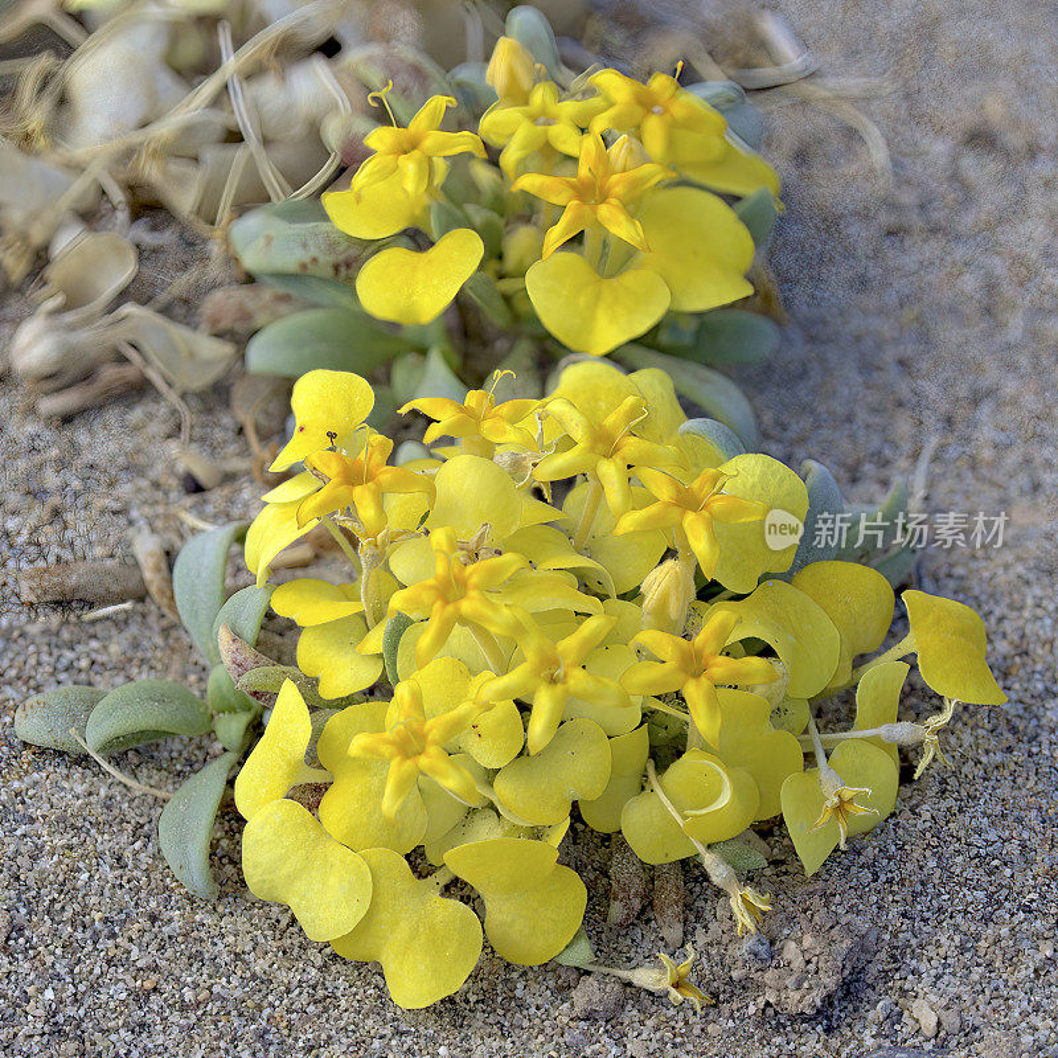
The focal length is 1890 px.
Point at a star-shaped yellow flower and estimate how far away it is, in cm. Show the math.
Position in the image: (697, 669)
Endpoints: (628, 669), (778, 673)
Apparent span = √((778 - 628)² + (673 - 669)²) = 150 px
True span ≈ 1.2 cm
Depth = focal length × true span / apparent span = 1890 × 1.2 / 150 = 15.1 cm
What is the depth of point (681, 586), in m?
0.164
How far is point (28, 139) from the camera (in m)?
0.224
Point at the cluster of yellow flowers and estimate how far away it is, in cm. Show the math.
Position in the image: (560, 668)
Endpoints: (269, 721), (963, 609)
Apparent span = √((963 - 269)² + (721 - 609)²) = 703 px
True span ≈ 6.2 cm
Depth = focal length × true span / apparent span = 1890 × 6.2 / 703 = 16.7 cm
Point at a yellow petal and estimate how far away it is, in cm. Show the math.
Position in the image: (413, 934)
Endpoints: (364, 851), (450, 995)
Apparent span = √((450 - 364)² + (995 - 851)²) = 168 px
True span ≈ 1.4 cm
Depth = focal length × true span / apparent span = 1890 × 1.4 / 168 = 15.8 cm
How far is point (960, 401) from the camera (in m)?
0.222
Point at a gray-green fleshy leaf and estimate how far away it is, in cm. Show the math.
Position in the image: (322, 344)
Endpoints: (246, 348), (405, 339)
Apparent span = √((405 - 246)² + (348 - 339)²) = 159 px
True span ≈ 1.7 cm
Depth = focal length × true span / apparent span = 1890 × 1.7 / 159 = 20.2 cm
